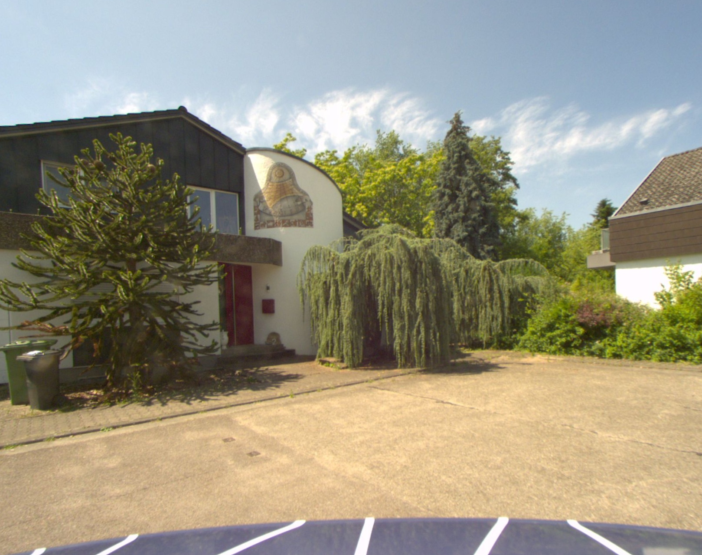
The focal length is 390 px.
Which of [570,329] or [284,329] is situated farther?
[284,329]

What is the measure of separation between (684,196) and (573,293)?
13.6ft

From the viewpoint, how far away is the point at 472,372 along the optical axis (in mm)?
8375

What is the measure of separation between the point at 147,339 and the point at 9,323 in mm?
2724

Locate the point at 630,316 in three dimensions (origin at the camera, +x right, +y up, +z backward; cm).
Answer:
(737, -104, -995)

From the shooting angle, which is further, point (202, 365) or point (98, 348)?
point (202, 365)

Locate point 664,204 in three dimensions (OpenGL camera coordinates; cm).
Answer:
(953, 217, -1181)

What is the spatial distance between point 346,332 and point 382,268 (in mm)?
1872

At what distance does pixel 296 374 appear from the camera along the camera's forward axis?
961 centimetres

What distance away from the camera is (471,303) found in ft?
48.7

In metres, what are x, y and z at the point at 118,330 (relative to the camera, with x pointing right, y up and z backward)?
(-4.64, -1.10, -8.10)

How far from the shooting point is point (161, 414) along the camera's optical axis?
646 cm

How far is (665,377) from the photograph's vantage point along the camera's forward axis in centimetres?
691

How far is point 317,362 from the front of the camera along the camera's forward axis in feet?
33.7

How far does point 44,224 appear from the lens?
8.77m

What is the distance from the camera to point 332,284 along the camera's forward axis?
9.74 m

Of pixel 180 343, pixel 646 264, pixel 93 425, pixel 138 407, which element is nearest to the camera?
pixel 93 425

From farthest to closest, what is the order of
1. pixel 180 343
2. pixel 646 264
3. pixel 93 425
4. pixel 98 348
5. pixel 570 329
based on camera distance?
1. pixel 646 264
2. pixel 570 329
3. pixel 180 343
4. pixel 98 348
5. pixel 93 425

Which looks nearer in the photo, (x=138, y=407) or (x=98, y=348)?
(x=138, y=407)

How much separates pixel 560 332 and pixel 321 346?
261 inches

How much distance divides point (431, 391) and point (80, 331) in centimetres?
669

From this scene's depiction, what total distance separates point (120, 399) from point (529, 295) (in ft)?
37.9

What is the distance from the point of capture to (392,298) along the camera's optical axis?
902cm
